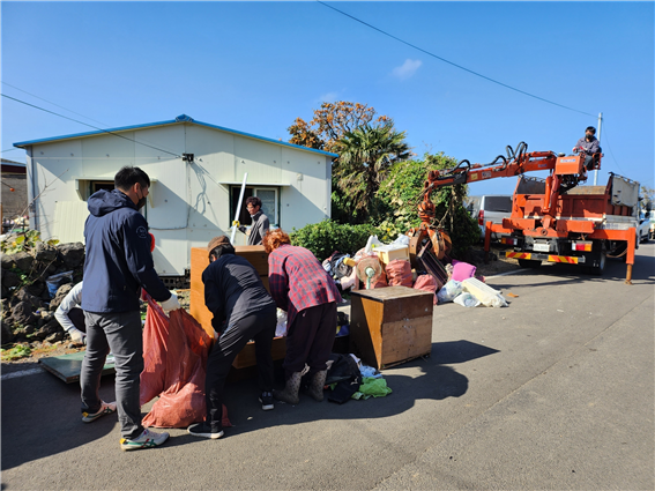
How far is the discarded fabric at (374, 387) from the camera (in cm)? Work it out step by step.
Endpoints: (353, 394), (391, 391)
Real span ≈ 35.6 cm
Span in pixels = √((391 − 353)² + (394 − 391)²) = 38 px
Focal length ≈ 400 px
Distance from the camera = focal length × real span ÷ span in pixels = 400 × 35.6 ÷ 38 = 374.7 cm
